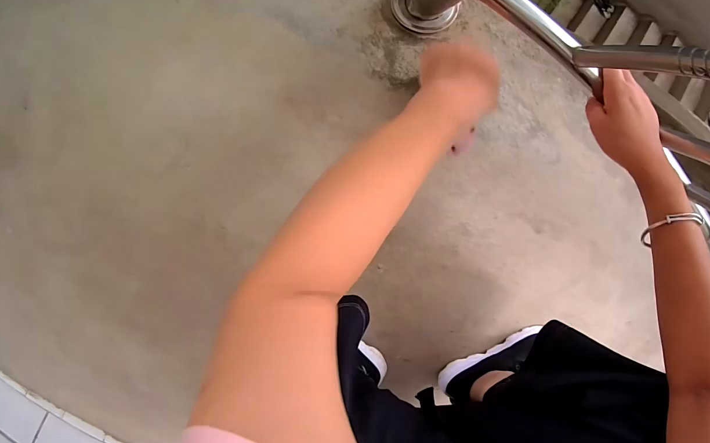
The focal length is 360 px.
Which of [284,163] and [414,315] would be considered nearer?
[284,163]

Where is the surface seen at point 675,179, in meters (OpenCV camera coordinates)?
(0.273, -0.052, 0.218)

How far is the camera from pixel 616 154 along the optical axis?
0.262 m

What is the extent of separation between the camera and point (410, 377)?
60.6 cm

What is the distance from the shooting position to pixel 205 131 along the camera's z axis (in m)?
0.431

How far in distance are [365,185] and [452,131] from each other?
0.096m

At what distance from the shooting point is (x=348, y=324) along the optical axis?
1.163ft

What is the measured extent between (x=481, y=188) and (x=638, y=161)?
0.255m

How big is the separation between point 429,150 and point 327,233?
0.106 metres

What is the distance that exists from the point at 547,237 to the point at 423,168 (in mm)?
366

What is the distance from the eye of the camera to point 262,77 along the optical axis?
416 millimetres

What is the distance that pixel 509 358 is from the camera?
0.527 m

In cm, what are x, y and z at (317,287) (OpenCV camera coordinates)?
(-2.4, 4.1, 22.2)

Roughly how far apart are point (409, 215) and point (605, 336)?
22.66 inches

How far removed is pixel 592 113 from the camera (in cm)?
28.4

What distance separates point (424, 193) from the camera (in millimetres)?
477

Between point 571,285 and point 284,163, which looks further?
point 571,285

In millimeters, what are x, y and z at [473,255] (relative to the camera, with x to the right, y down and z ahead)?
(180, 50, 526)

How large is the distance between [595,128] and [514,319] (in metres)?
0.406

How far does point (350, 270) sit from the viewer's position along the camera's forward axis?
23.8 centimetres
